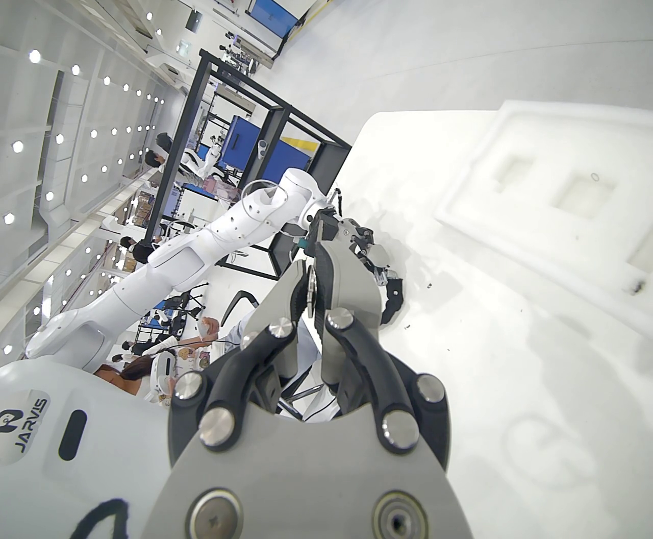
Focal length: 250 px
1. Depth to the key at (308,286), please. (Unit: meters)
0.116 m
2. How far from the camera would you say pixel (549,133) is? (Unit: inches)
11.5 in
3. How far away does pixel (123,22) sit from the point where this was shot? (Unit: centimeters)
398.0 cm
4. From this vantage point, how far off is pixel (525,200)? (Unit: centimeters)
30.4 cm
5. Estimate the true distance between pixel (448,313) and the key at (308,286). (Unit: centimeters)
34.7 cm
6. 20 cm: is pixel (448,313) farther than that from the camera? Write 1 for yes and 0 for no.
1
